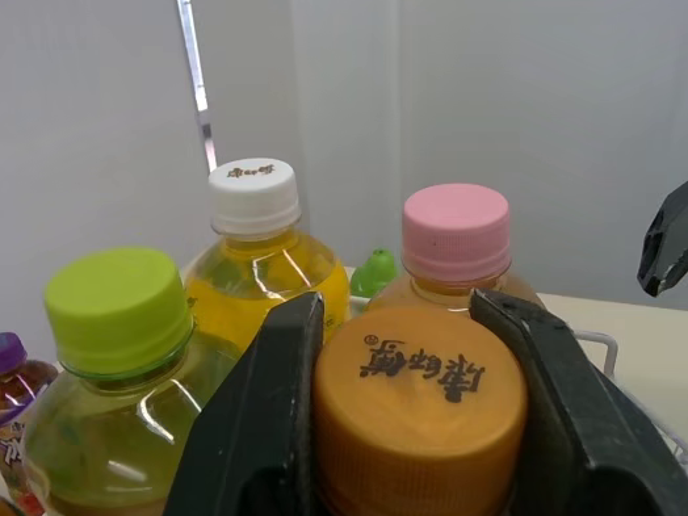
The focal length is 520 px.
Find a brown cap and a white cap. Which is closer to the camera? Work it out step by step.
Brown cap: pixel (420, 393), depth: about 6.8 cm
White cap: pixel (254, 189), depth: about 16.5 cm
Comparison: 6.8 < 16.5
Answer: brown cap
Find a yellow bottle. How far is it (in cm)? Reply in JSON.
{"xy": [263, 263], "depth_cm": 18.2}
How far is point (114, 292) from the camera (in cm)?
11.9
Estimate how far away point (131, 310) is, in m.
0.116
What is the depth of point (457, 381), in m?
0.070
